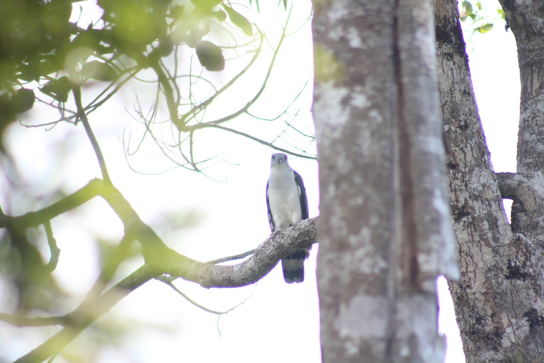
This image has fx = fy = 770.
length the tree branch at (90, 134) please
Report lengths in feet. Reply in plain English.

In real life, the tree branch at (90, 134) is about 1.1 ft long.

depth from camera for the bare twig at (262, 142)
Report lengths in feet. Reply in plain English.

The distance between the lens and the bare twig at (262, 142) is 10.0 ft.

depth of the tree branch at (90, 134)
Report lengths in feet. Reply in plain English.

Measured from the camera, the tree branch at (90, 134) is 8.7 ft away.

